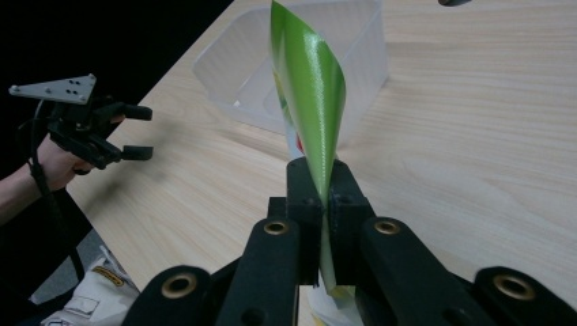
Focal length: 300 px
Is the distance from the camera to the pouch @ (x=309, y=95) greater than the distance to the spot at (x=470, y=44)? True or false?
False
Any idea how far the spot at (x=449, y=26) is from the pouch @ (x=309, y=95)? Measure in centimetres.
Approximately 35.8 cm
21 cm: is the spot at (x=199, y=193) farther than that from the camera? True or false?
True
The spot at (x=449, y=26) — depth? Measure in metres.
Approximately 0.356 m
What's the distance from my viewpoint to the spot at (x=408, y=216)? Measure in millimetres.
Approximately 252 mm
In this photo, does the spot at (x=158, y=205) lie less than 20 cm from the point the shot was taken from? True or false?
False
